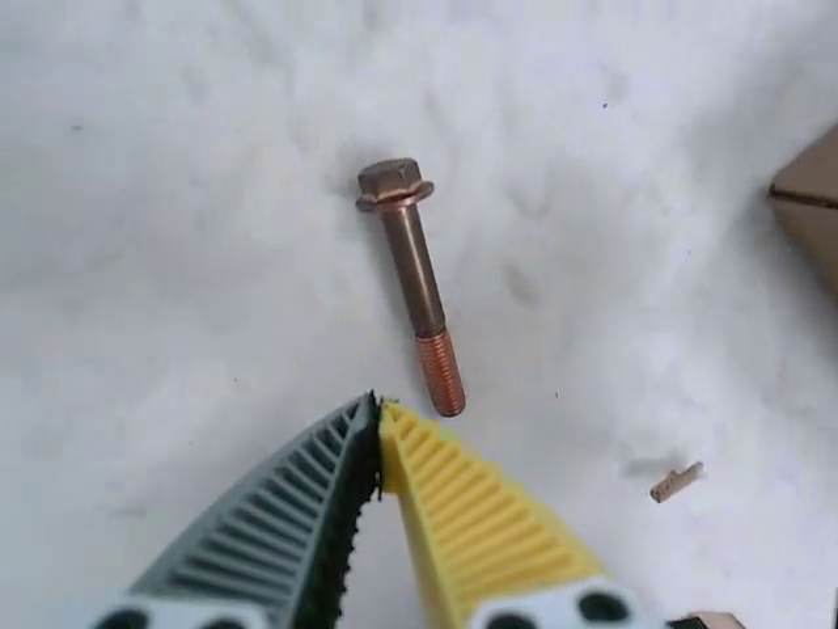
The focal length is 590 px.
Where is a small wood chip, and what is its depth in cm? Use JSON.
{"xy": [674, 481], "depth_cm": 19.8}
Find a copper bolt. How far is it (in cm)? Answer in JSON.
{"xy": [413, 282], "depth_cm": 16.6}
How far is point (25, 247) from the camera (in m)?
0.168
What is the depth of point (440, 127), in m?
0.164
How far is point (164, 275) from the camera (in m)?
0.173
